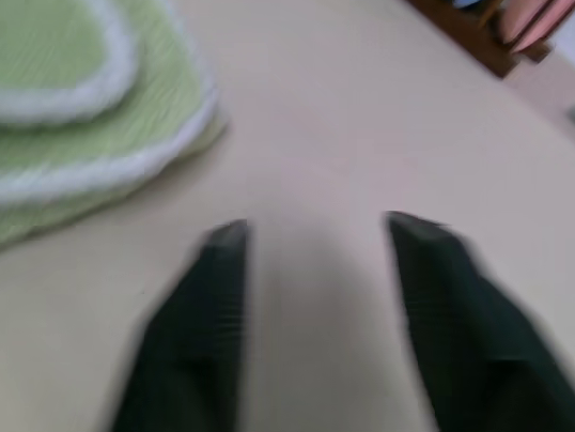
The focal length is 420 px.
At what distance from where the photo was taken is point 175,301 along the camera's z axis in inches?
2.82

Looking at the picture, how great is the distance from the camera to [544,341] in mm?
69

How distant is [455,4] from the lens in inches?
15.46

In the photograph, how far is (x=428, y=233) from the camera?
0.086 m

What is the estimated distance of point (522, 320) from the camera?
0.070 metres

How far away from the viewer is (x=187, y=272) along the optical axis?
0.249 feet
